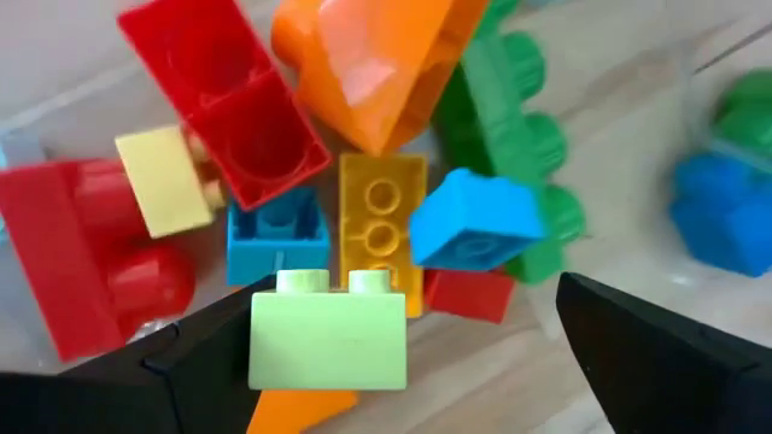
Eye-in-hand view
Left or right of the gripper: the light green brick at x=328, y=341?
left
